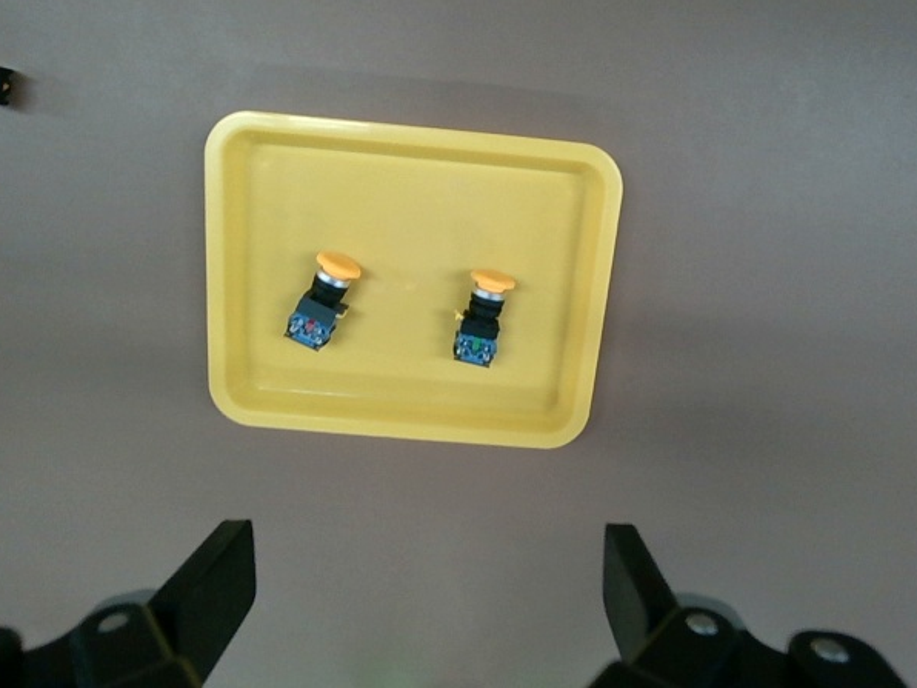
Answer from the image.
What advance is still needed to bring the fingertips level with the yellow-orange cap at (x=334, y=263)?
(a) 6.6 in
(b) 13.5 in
b

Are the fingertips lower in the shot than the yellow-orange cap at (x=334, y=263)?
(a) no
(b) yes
b

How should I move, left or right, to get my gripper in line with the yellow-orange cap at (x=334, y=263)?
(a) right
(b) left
b

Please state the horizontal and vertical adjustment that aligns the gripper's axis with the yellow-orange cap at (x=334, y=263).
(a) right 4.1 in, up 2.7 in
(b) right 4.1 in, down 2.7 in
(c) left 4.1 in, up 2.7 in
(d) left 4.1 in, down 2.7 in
c

